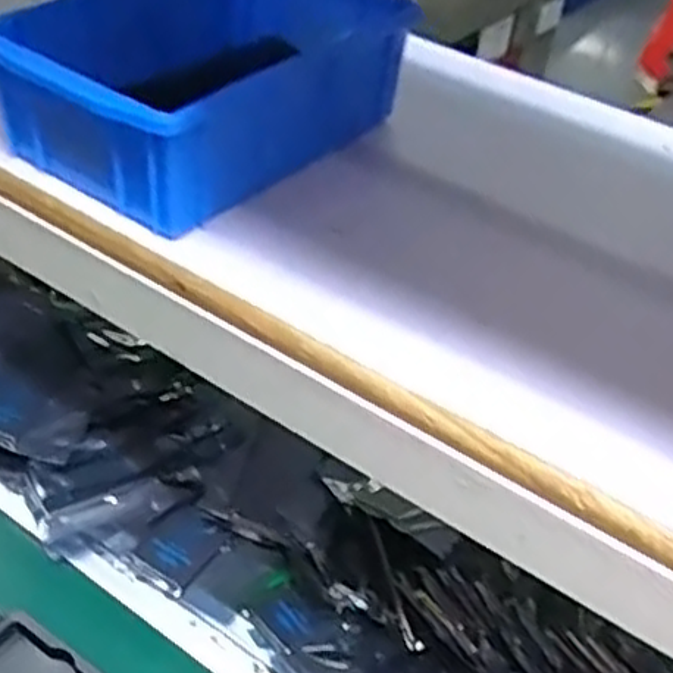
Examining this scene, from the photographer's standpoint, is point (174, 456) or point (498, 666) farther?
point (174, 456)

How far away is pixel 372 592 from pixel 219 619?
0.09m

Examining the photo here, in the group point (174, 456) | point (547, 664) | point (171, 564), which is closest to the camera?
point (547, 664)

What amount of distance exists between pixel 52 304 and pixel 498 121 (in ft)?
1.16

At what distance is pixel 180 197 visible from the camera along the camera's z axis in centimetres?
43.2

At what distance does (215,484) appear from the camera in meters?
0.61

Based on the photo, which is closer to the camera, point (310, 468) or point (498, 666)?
point (498, 666)

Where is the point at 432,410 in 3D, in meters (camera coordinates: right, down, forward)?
(0.038, 0.031, 0.373)

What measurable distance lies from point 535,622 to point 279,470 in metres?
0.20

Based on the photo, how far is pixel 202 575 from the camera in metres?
0.56

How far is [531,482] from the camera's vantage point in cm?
35.5

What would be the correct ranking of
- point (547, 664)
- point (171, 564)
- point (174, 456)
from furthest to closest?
point (174, 456) > point (171, 564) > point (547, 664)

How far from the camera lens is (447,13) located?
1558 mm

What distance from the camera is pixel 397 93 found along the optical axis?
541 mm

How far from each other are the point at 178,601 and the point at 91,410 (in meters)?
0.15

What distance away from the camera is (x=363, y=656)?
0.51m

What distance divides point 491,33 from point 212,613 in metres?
1.48

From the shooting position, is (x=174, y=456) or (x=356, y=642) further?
(x=174, y=456)

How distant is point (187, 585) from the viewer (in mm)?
551

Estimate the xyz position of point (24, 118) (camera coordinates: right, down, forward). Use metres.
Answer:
(-0.149, -0.102, 0.455)

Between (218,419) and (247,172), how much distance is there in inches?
8.83

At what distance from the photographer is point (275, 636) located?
0.53 meters

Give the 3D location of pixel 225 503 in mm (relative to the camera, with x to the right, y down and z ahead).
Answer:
(-72, 109, 596)
